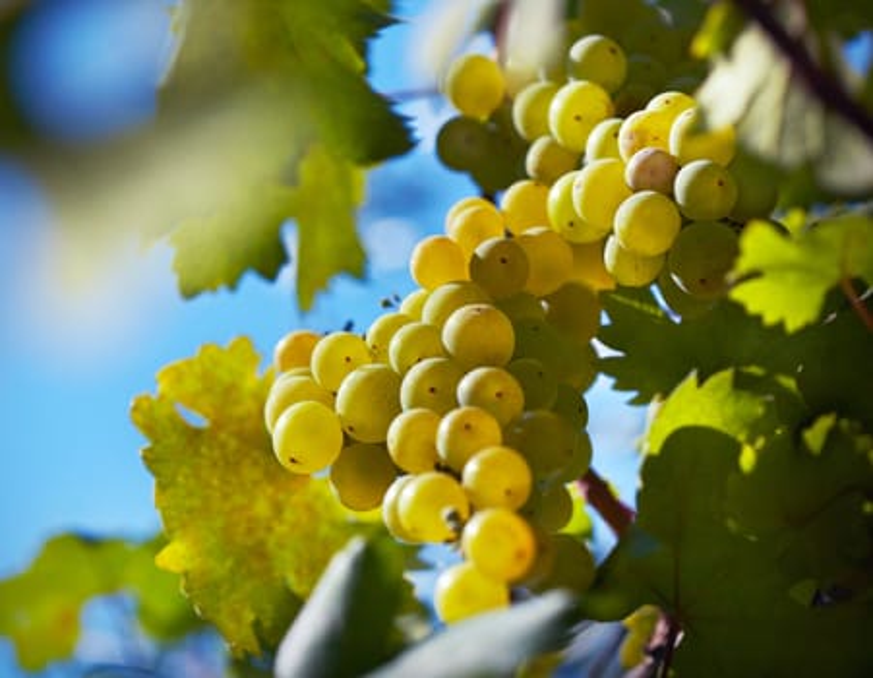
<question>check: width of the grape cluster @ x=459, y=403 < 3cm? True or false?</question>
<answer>false</answer>
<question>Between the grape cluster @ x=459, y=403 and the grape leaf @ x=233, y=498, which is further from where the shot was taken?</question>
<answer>The grape leaf is more distant.</answer>
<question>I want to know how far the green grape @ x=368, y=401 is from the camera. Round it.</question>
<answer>The depth is 34cm.</answer>
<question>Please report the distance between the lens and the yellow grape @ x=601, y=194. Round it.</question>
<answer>It's 37cm away.</answer>
